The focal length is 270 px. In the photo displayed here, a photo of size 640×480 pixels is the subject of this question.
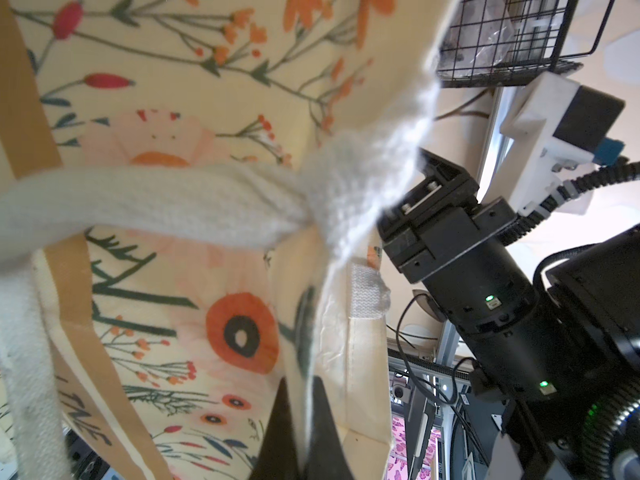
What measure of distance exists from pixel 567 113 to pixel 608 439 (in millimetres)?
173

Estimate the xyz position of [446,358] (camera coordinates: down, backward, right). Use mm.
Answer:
(232, -582, 262)

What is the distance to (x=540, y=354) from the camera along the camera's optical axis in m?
0.173

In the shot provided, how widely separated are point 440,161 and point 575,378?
146 mm

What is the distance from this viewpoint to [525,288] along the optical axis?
0.583 feet

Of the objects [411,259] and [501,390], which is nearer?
[411,259]

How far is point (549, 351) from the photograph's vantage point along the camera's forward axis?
17.3cm

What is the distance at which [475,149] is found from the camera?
37.3 centimetres

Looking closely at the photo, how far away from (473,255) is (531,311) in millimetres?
46

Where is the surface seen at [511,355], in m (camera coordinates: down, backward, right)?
(0.068, -0.177, 0.120)

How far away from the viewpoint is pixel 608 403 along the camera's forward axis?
16.5cm

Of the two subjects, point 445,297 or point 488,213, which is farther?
point 445,297

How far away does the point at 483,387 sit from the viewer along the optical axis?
0.204m

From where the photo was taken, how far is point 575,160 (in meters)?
0.169

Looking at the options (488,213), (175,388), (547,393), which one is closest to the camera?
(175,388)

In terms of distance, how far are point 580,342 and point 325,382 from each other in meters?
0.162

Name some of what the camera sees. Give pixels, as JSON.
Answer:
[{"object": "white webbing handle", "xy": [152, 200]}]

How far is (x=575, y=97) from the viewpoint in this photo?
0.164 metres
